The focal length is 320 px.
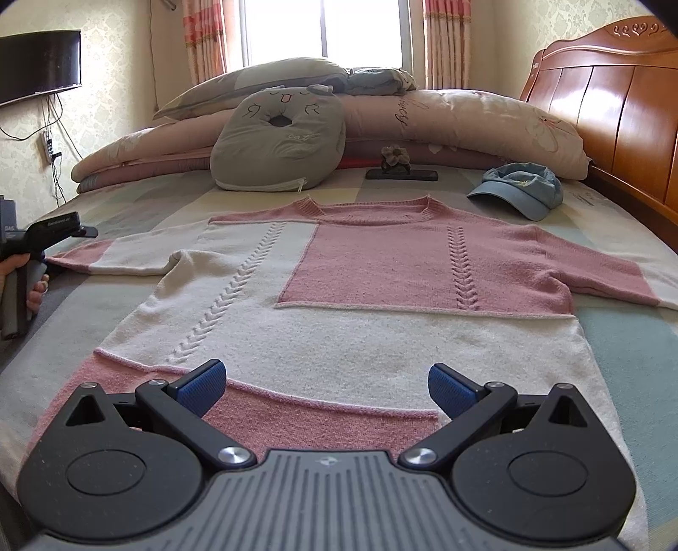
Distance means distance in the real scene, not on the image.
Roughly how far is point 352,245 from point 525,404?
31.0cm

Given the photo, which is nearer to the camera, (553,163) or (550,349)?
(550,349)

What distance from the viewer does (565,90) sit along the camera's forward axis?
2.611 ft

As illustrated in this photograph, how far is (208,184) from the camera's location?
722 millimetres

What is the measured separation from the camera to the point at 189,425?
0.066 metres

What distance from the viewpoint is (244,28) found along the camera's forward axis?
6.184 feet

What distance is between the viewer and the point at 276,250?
377 millimetres

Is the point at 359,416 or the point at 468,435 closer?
the point at 468,435

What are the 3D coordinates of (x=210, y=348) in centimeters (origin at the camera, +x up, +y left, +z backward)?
(-4.5, 9.3, -23.2)

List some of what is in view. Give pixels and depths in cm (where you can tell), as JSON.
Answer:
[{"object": "pink-and-white sweater", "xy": [339, 297], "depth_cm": 28.3}, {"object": "grey cat cushion", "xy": [280, 136], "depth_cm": 62.1}, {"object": "blue cap", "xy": [521, 191], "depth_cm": 47.4}, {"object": "bed", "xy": [627, 352]}, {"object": "dark phone", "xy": [410, 176], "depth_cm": 62.9}, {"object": "wooden headboard", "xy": [615, 119]}]

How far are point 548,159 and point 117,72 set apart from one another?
2.567 m

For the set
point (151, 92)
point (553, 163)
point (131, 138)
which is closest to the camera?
point (553, 163)

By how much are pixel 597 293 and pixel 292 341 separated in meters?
0.326

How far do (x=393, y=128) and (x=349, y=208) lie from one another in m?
0.385

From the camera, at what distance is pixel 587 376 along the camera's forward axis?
0.572ft

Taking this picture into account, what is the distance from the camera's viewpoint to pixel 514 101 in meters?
0.705

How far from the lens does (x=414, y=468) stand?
5.5cm

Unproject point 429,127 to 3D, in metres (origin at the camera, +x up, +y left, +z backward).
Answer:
(0.410, -0.251, -0.689)
